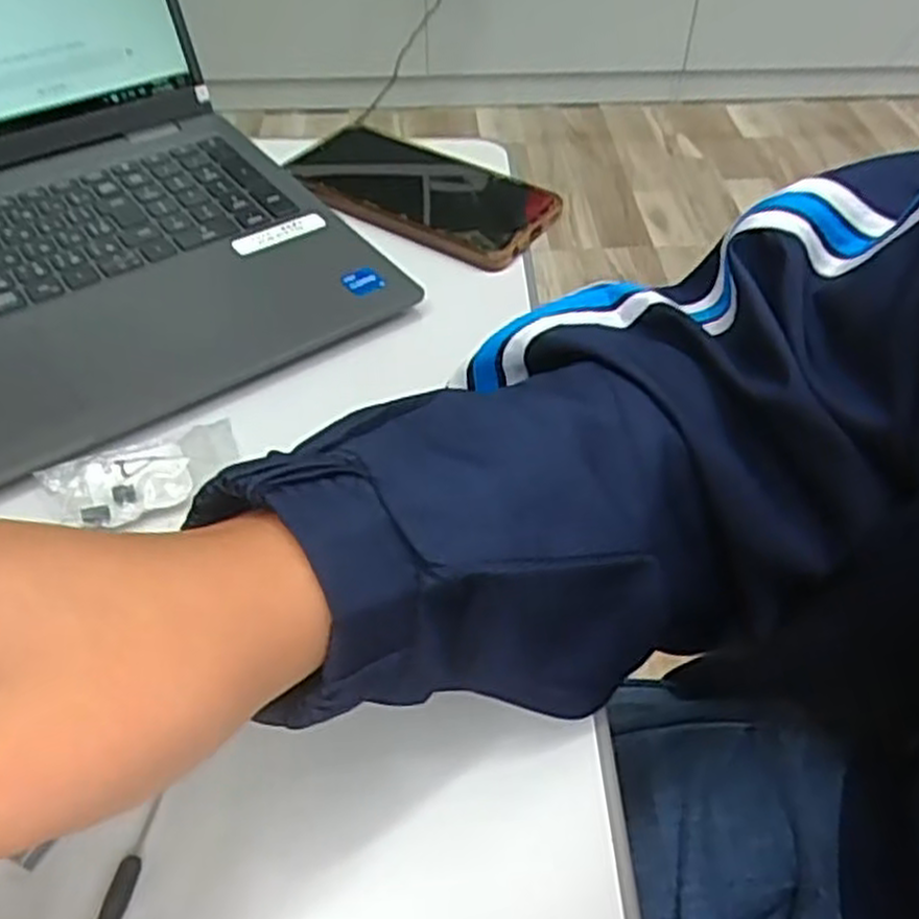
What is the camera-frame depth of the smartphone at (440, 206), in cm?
48.9
